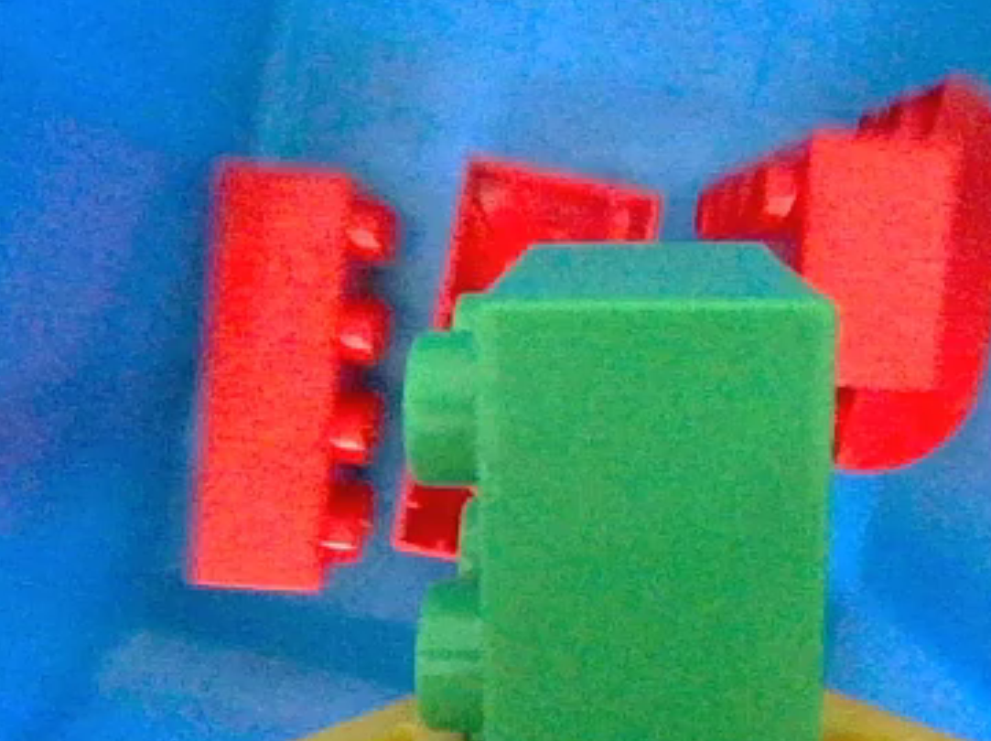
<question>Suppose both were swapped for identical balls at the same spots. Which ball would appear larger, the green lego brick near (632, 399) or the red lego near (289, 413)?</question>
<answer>the green lego brick</answer>
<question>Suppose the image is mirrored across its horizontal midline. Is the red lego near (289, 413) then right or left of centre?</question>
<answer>left</answer>
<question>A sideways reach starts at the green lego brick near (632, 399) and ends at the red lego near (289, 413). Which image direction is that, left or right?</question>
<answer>left</answer>
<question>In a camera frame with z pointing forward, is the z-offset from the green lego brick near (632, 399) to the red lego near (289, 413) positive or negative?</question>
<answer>positive</answer>
